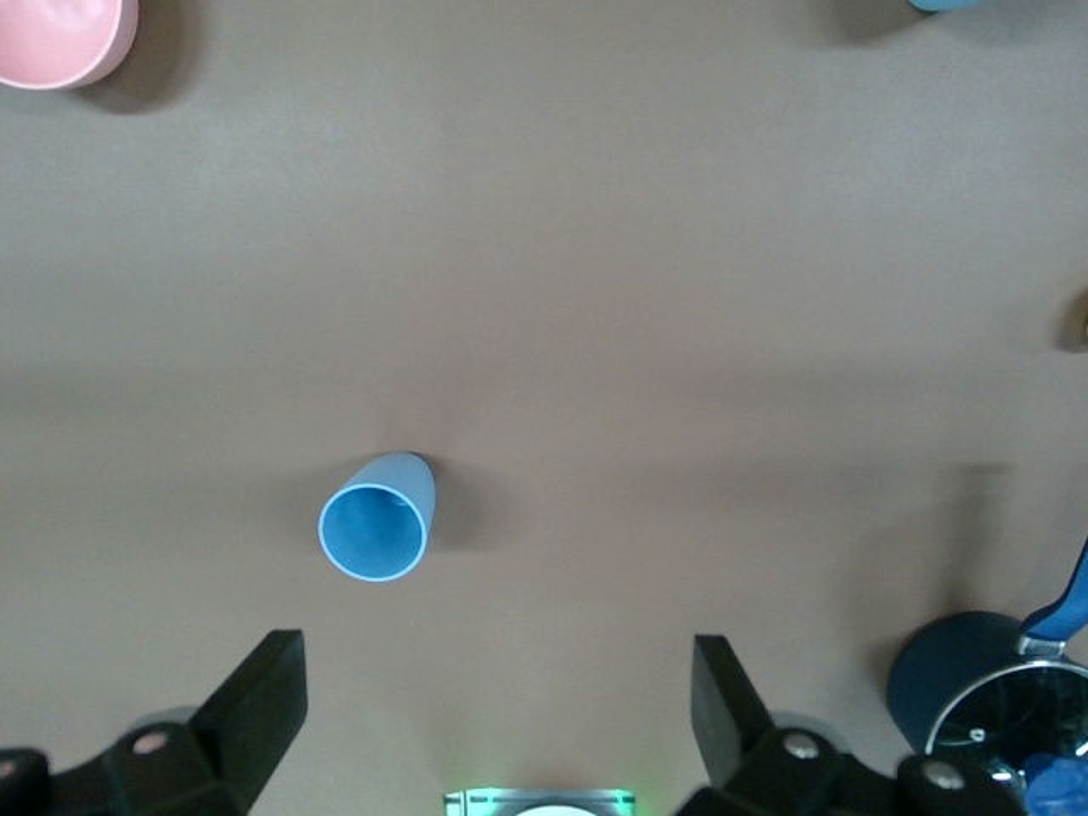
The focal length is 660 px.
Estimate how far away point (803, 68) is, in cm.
49.1
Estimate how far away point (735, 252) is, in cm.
52.7
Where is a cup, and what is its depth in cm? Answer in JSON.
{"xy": [376, 519], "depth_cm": 54.7}
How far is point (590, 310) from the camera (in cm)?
53.9
